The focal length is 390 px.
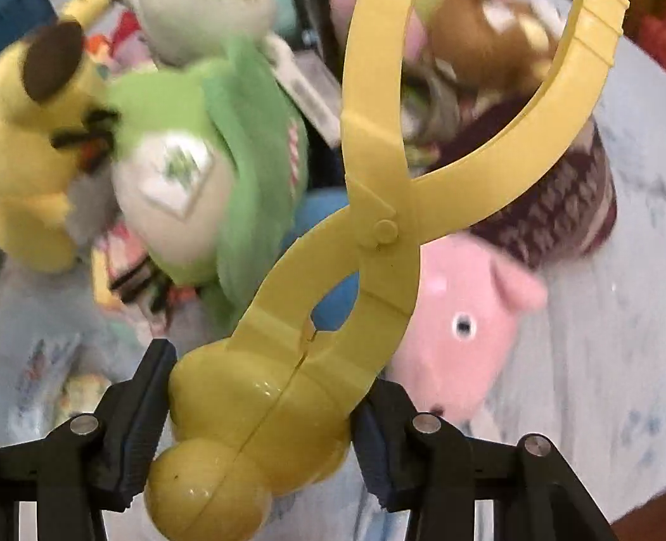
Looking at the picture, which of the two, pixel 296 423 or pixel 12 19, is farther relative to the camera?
pixel 12 19

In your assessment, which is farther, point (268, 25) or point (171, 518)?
point (268, 25)

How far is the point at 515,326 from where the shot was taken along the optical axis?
193 millimetres

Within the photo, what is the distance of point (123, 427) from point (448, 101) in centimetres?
32.4

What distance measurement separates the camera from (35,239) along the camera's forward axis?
0.848 feet

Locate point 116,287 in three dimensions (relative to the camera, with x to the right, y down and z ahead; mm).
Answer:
(-131, 12, 211)

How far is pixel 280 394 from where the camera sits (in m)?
0.086

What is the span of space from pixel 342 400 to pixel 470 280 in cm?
13.0

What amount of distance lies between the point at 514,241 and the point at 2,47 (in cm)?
57.5

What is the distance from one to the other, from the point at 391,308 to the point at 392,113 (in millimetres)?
38

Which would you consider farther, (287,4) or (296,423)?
(287,4)

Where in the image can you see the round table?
(644, 308)

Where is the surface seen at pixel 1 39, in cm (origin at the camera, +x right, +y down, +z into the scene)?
(-38.2, -27.9, 27.7)

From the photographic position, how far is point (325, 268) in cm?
8.3

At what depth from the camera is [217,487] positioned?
7.5cm

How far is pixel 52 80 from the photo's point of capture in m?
0.140

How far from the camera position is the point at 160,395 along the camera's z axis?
91mm

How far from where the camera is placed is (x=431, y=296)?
0.652 ft
